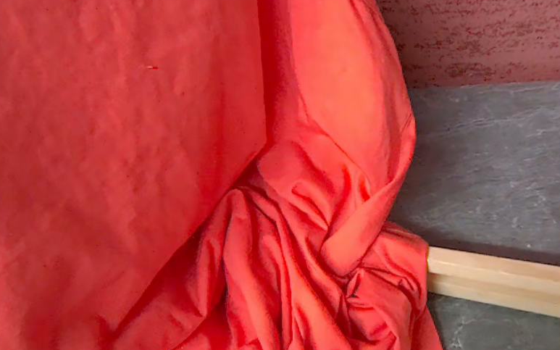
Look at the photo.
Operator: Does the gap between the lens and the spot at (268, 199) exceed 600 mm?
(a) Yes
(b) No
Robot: b
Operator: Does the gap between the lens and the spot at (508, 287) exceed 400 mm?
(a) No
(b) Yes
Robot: a
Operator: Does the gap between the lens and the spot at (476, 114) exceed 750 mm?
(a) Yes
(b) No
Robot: b
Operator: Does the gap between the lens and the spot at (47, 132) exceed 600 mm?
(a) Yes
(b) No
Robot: b
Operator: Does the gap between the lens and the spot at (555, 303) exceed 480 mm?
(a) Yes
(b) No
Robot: b
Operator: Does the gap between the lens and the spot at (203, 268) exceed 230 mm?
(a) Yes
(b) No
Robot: a
